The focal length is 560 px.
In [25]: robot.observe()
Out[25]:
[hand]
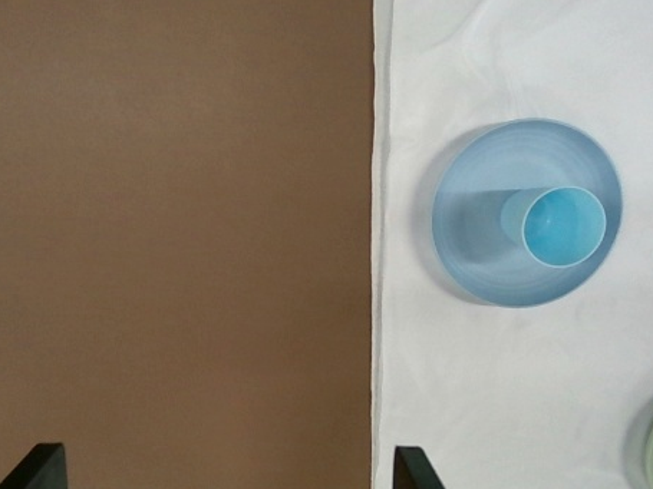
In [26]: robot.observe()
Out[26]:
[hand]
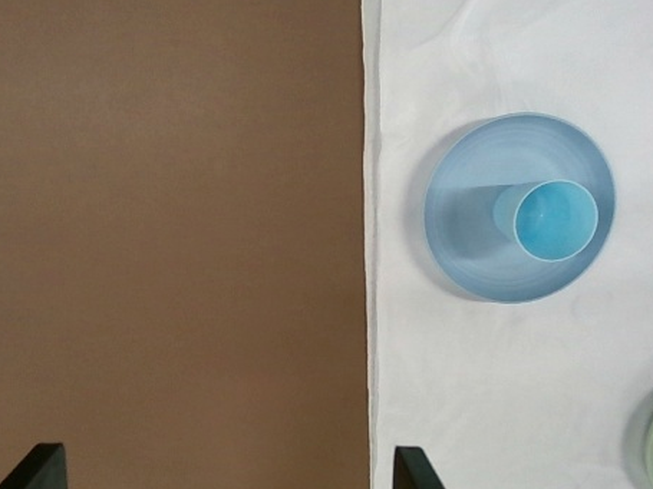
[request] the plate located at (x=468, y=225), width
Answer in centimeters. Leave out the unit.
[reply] 19.7
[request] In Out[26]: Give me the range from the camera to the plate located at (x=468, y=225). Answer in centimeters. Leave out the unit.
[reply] 59.6
